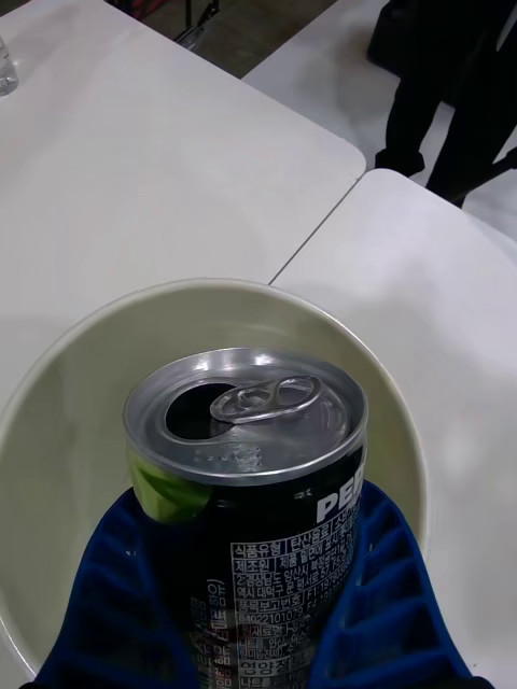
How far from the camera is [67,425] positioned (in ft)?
0.789

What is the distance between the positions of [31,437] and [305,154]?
0.531 meters

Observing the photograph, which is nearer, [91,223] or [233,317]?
[233,317]

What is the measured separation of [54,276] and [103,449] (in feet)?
0.904

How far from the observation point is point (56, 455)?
0.235 meters

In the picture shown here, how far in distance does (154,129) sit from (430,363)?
0.483 m

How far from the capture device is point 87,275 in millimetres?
491

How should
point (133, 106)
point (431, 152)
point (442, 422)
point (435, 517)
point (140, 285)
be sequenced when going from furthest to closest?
point (431, 152), point (133, 106), point (140, 285), point (442, 422), point (435, 517)

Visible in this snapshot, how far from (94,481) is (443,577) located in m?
0.332

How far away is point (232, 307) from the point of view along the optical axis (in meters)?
0.249

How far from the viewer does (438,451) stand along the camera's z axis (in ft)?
1.454

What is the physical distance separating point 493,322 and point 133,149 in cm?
52.0

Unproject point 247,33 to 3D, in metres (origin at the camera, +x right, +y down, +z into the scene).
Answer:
(-0.047, -1.494, 1.999)

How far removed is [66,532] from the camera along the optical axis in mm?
241

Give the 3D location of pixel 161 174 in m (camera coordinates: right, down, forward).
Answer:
(-0.127, -0.228, 0.560)

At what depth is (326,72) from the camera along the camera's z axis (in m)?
1.904

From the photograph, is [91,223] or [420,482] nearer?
[420,482]

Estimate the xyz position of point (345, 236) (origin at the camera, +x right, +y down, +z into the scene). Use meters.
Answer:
(0.114, -0.143, 0.545)

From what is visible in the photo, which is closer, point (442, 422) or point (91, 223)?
point (442, 422)

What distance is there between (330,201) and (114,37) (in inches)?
17.60

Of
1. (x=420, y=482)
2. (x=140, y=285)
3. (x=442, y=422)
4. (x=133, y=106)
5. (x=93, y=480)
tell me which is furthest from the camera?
(x=133, y=106)

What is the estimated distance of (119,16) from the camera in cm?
68.2

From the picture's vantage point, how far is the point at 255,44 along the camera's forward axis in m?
1.967
